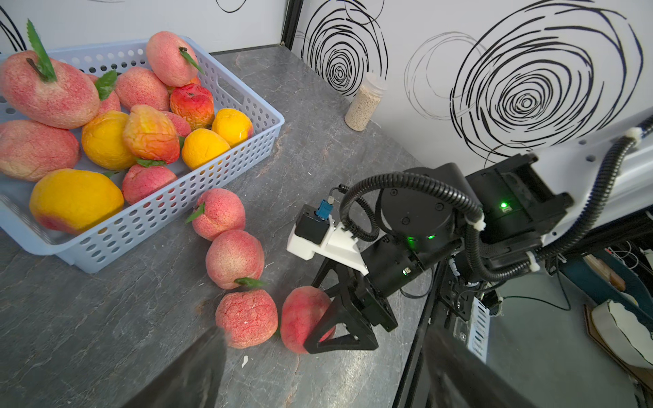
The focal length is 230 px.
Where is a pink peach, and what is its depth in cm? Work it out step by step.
Position in the image: (234, 255)
Edge pixels: (223, 232), (241, 277)
Apparent size = √((241 − 223)² + (277 − 232)²) = 48 px
Physical size ≈ 5.5 cm
Depth = focal length × physical size / apparent size = 230 × 5.5 / 48 = 26.4 cm
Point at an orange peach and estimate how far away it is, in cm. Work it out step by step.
Position in the image: (150, 138)
Edge pixels: (145, 158), (162, 112)
Apparent size = √((162 − 145)² + (158 − 112)²) = 49 px
Physical size ≈ 6.1 cm
Depth = focal length × physical size / apparent size = 230 × 6.1 / 49 = 28.6 cm
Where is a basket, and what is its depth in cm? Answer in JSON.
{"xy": [91, 250], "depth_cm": 23.3}
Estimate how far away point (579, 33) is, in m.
0.451
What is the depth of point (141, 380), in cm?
23.3
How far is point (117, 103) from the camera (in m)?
0.341
